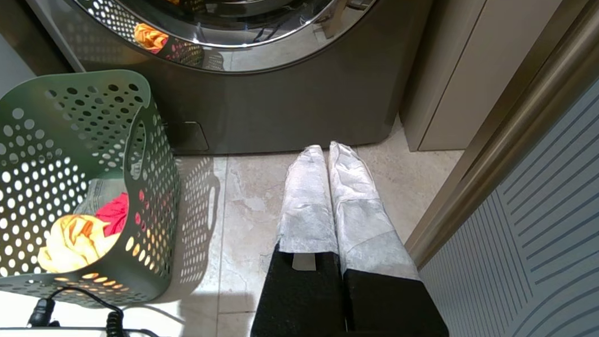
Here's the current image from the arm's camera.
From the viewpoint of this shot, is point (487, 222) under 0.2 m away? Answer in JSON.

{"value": false}

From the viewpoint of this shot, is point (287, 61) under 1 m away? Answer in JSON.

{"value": true}

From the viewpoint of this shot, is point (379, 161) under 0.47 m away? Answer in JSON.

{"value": false}

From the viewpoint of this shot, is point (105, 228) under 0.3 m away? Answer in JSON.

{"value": false}

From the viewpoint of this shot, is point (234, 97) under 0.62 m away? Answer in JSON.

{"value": false}

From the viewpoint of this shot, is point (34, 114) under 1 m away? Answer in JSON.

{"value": true}

